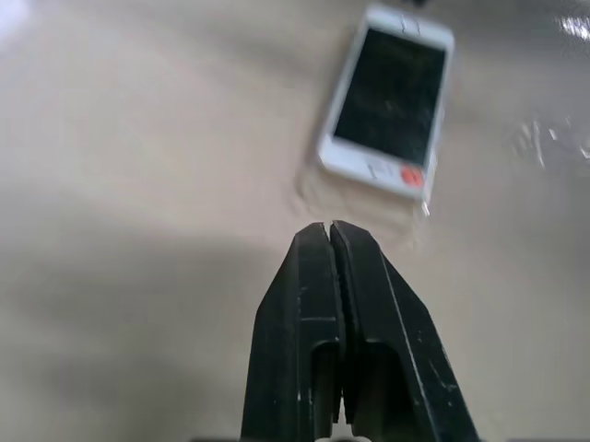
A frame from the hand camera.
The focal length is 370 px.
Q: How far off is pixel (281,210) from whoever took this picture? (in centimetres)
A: The depth is 16.2 cm.
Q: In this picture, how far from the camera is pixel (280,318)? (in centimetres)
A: About 6.4 cm from the camera.
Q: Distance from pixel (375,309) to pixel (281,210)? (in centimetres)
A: About 10.4 cm apart.
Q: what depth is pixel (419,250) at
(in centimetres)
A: Depth: 16.3 cm.
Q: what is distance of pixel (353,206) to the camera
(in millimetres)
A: It's about 171 mm away.
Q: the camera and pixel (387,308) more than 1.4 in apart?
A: yes
